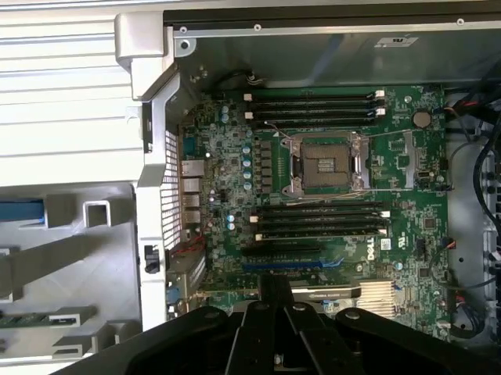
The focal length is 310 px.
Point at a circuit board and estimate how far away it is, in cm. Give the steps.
Location: (246, 151)
Edge pixels: (190, 217), (446, 212)
Apparent size = sqrt((446 - 190)**2 + (217 - 212)**2) = 256 px
Real size ~ 29.9 cm
Distance = focal length * real size / apparent size = 310 * 29.9 / 256 = 36.2 cm
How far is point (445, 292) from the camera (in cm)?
36.3
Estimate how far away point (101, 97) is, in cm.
37.2
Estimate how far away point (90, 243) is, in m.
0.371
